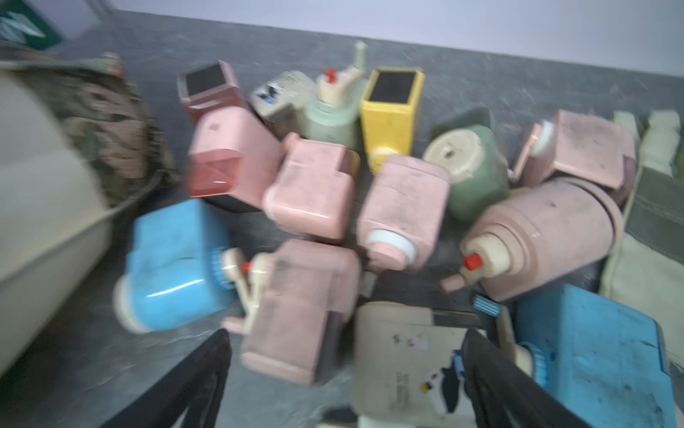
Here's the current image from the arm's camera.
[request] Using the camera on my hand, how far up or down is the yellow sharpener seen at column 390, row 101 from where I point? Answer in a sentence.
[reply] You need 2.9 inches up.
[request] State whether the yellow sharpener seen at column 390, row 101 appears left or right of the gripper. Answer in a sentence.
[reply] That's right.
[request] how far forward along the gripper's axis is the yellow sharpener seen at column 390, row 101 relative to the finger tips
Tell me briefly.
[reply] About 6.1 inches.
